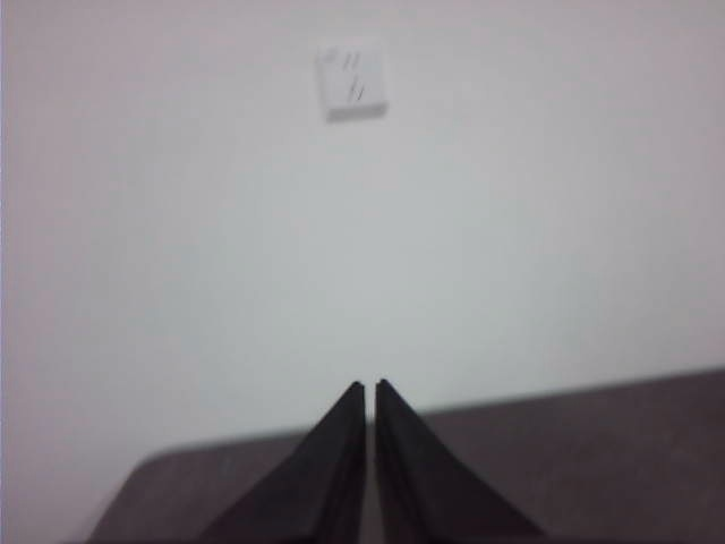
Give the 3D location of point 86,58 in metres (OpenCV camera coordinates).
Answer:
(-0.352, -0.266, 0.640)

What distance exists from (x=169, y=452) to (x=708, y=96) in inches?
37.24

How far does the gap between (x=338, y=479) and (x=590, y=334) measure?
799 mm

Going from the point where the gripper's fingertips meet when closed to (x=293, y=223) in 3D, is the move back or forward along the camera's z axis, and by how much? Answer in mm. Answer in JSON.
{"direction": "forward", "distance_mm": 585}

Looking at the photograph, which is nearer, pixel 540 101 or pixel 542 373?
pixel 540 101

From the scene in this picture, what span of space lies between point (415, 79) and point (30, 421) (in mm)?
703

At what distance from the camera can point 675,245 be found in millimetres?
795

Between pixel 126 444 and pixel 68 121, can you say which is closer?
pixel 68 121

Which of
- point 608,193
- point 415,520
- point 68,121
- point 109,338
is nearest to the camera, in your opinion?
point 415,520

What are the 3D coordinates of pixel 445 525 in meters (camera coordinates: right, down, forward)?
(0.010, 0.033, 0.068)

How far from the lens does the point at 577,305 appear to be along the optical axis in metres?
0.788

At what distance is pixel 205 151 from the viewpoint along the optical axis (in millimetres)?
677

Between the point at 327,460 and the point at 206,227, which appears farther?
the point at 206,227

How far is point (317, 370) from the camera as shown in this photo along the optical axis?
0.749 m

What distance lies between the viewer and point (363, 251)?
728mm

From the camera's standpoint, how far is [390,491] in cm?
9.7

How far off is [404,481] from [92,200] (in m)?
0.702

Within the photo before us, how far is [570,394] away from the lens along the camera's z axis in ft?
2.638

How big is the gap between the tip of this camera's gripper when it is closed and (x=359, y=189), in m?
0.608

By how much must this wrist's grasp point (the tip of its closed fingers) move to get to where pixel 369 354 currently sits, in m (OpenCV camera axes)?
(-0.003, 0.090, 0.632)

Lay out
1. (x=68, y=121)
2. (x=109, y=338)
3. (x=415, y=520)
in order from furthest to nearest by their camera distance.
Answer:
(x=109, y=338)
(x=68, y=121)
(x=415, y=520)

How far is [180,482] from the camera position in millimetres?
673

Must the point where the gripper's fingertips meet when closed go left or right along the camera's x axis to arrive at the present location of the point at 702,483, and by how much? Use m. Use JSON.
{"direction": "right", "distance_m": 0.366}

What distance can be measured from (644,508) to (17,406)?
0.785 meters

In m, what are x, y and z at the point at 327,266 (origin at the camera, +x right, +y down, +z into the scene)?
(-0.061, -0.008, 0.725)

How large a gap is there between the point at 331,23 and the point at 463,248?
0.353 metres

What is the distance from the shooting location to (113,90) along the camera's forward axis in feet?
2.134
